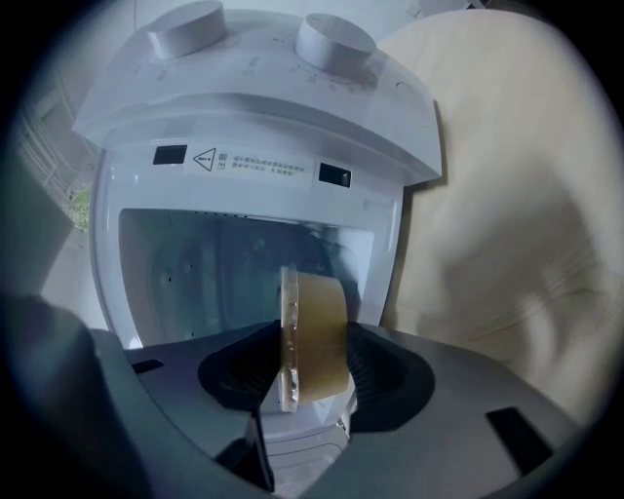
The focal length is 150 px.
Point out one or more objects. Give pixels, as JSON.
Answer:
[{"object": "tan food container", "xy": [322, 317]}]

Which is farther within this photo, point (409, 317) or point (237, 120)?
point (409, 317)

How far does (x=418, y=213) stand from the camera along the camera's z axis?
0.415ft

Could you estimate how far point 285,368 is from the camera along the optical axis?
0.081m

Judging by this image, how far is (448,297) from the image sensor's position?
9.9cm

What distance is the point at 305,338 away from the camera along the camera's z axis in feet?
0.292

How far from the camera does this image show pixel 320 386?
0.266 feet

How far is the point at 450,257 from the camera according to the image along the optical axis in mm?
99

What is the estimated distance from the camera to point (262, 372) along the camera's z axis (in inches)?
2.74

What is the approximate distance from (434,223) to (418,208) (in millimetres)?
24

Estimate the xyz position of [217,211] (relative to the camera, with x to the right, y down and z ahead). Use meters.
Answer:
(-0.060, -0.024, 0.081)

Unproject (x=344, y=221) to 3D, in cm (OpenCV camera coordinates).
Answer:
(2.3, -2.1, 10.8)

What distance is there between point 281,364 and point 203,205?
0.115 m

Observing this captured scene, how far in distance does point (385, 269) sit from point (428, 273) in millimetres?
41

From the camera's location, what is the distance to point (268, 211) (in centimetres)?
9.0

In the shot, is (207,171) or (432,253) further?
(432,253)

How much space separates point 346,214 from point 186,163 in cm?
12.5

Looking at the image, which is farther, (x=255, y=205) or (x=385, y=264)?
(x=385, y=264)
